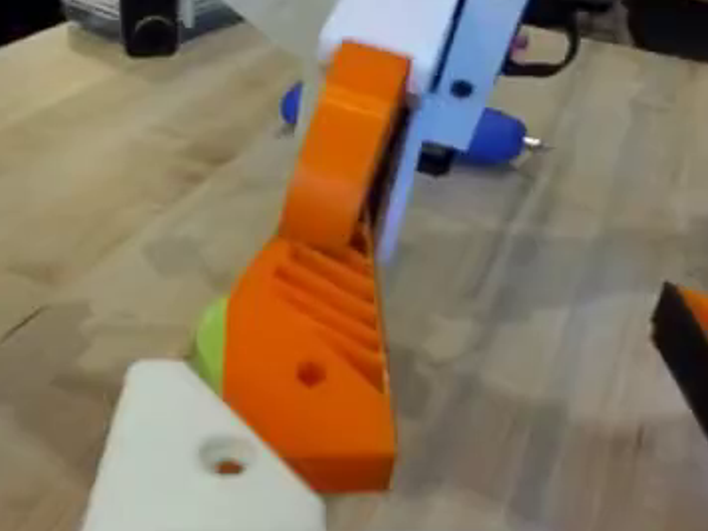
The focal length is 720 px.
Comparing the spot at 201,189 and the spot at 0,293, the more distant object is the spot at 201,189.
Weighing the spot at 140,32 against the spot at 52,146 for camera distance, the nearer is the spot at 140,32.
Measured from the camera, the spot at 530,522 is 34 cm away.
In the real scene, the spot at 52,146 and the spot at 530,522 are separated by 46 cm, point to point.
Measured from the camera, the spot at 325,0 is 27 cm away.
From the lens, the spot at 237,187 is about 55 cm away.
